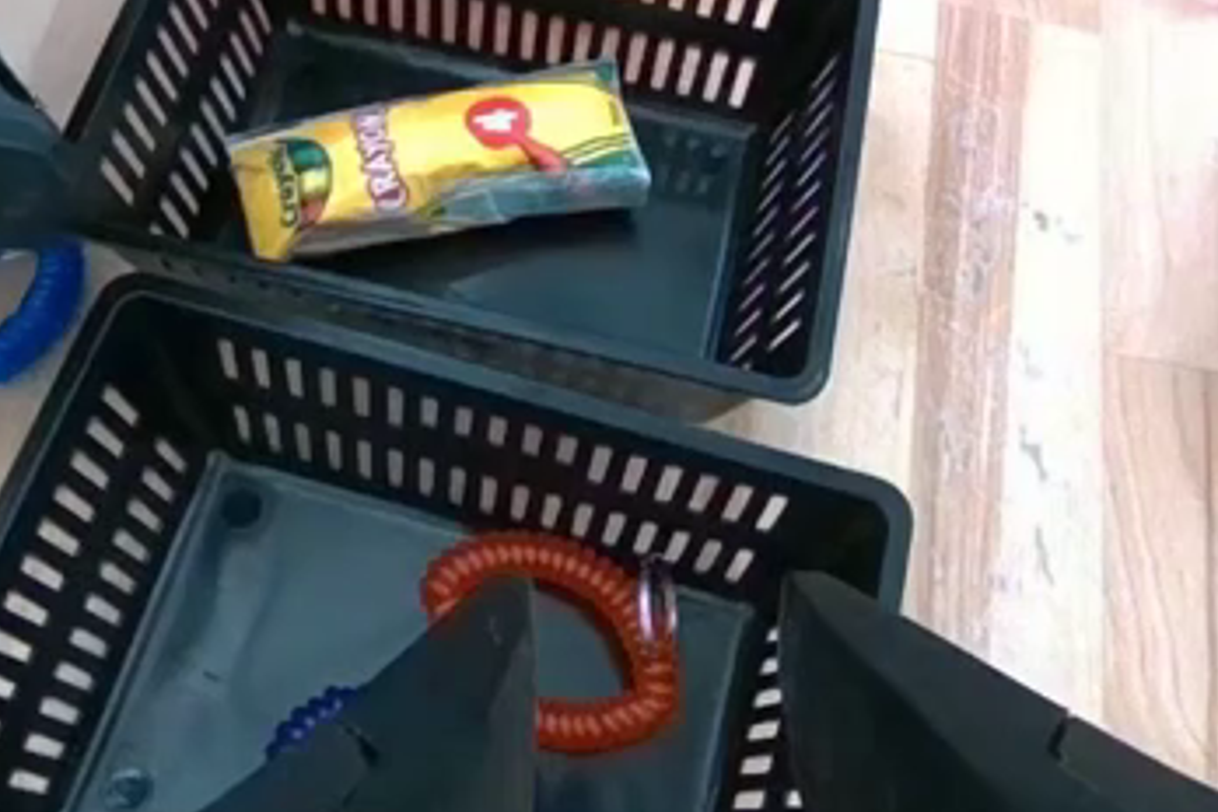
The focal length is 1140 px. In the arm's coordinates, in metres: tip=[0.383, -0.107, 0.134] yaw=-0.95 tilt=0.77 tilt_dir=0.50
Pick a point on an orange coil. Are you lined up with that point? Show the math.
Orange coil: at (589, 729)
Spot straight below the gripper: (523, 775)
Gap right in the picture: about 0.013 m
Gap up in the picture: about 0.008 m
Picture right, in the arm's axes = (cos(yaw), sin(yaw)) = (cos(-0.95), sin(-0.95)) = (0.582, -0.813)
Picture up, in the arm's axes = (-sin(yaw), cos(yaw)) = (0.813, 0.582)
Move = gap right * picture right + gap up * picture up = 0.013 * (0.582, -0.813) + 0.008 * (0.813, 0.582) = (0.014, -0.006) m
New position = tip + move = (0.383, -0.107) + (0.014, -0.006) = (0.397, -0.113) m
Length of the move = sqrt(0.014^2 + (-0.006)^2) = 0.015 m
Lined up (within 0.02 m)? 0.015 < 0.02, so yes
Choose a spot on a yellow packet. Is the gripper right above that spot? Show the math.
Yellow packet: at (488, 155)
Spot straight below the gripper: (523, 775)
Gap right in the picture: about -0.011 m
Gap up in the picture: about 0.132 m
Picture right, in the arm's axes = (cos(yaw), sin(yaw)) = (cos(-0.95), sin(-0.95)) = (0.582, -0.813)
Picture up, in the arm's axes = (-sin(yaw), cos(yaw)) = (0.813, 0.582)
Move = gap right * picture right + gap up * picture up = -0.011 * (0.582, -0.813) + 0.132 * (0.813, 0.582) = (0.101, 0.086) m
New position = tip + move = (0.383, -0.107) + (0.101, 0.086) = (0.484, -0.021) m
Length of the move = sqrt(0.101^2 + 0.086^2) = 0.133 m
Lined up (within 0.02 m)? 0.133 >= 0.02, so no
